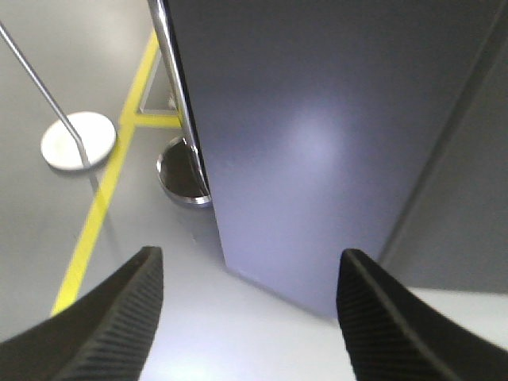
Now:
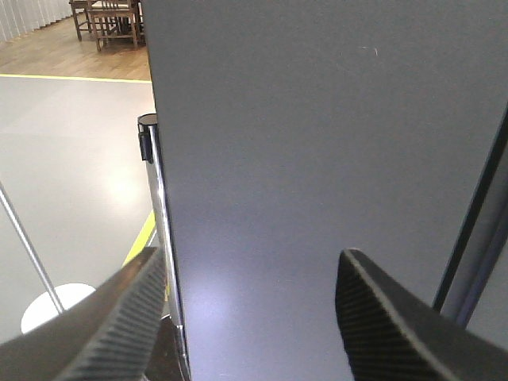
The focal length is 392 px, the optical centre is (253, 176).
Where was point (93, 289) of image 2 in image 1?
[104, 115]
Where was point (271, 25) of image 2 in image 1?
out of view
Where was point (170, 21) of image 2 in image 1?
out of view
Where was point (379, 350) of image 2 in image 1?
on the gripper
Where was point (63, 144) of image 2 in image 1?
out of view
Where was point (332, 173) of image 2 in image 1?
out of view
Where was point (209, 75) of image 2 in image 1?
out of view
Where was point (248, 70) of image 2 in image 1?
out of view
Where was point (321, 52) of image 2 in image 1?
out of view
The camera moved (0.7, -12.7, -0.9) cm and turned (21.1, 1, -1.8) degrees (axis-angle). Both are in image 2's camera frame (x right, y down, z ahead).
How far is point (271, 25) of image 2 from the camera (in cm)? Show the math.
Match in image 1: out of view, so can't triangulate
Depth by eye ≈ 38.3 cm
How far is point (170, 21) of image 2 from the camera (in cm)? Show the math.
Match in image 1: out of view, so can't triangulate
Depth by eye ≈ 38.8 cm
